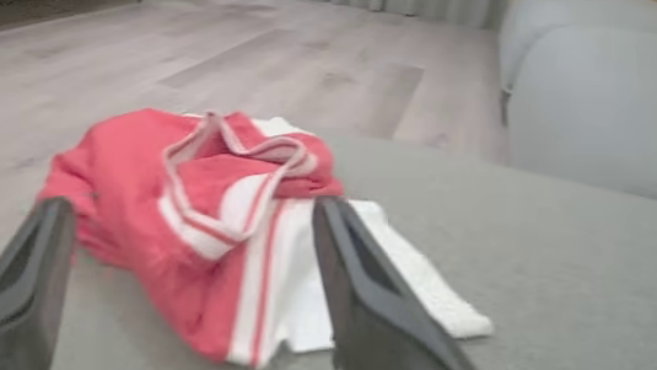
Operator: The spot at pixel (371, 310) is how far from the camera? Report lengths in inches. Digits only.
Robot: 3
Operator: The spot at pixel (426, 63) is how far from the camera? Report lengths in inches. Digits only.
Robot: 103
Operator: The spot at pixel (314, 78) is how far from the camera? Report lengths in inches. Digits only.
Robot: 84
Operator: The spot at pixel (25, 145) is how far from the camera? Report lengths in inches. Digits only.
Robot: 49
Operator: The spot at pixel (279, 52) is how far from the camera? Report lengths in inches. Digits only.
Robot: 95
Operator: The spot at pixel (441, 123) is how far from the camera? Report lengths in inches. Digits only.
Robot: 75
